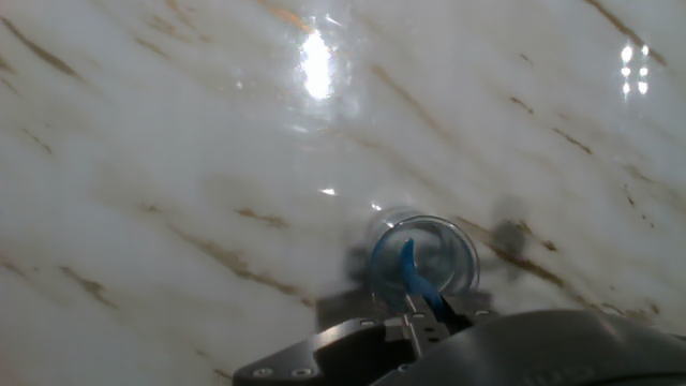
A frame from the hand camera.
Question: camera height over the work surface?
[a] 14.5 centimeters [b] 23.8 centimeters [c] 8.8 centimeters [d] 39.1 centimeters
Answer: d

